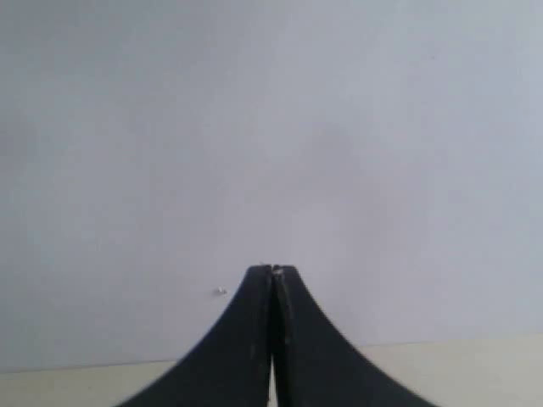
The distance from the camera to point (45, 299) is 59.3 centimetres.
The estimated depth of point (371, 331) from the camera is 76.2 centimetres.
In the comparison between the wall at (255, 126) and point (392, 356), the closer to the camera is the wall at (255, 126).
The distance between the lens and point (243, 115) is 56.0 centimetres.
From the look of it, point (125, 125) is 53.0 centimetres from the camera.
Between the wall at (255, 126) and point (243, 115), the distance is 2.4 centimetres.
